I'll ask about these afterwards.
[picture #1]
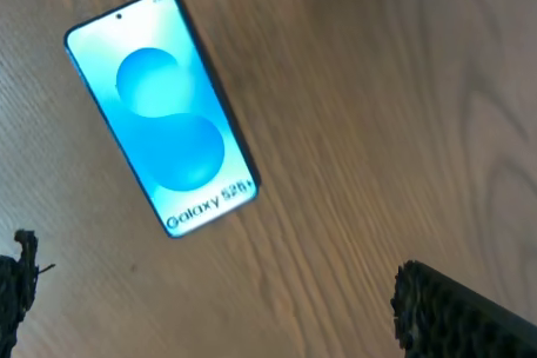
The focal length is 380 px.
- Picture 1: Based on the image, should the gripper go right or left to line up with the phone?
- Left
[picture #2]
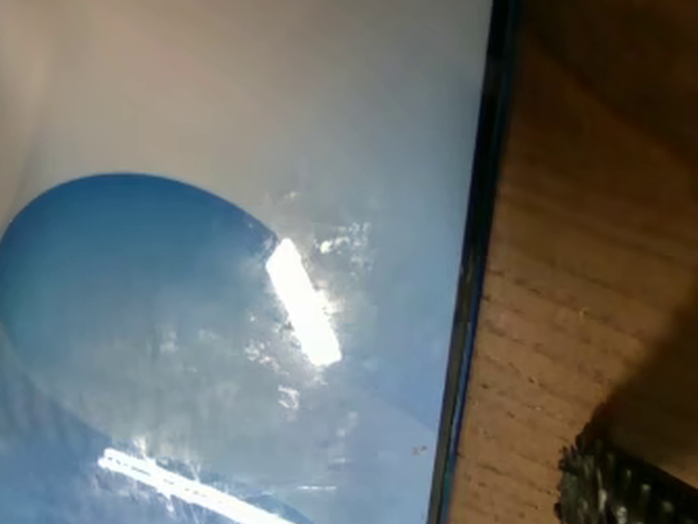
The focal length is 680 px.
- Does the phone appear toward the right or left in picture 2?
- Left
